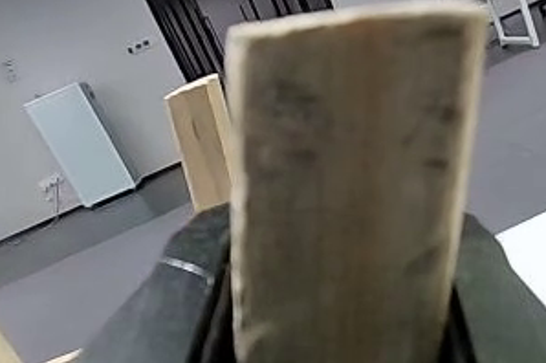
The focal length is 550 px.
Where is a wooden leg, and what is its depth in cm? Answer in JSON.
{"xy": [352, 101], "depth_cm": 5.7}
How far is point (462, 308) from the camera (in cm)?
6.4
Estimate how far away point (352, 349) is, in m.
0.06
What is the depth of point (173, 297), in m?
0.06
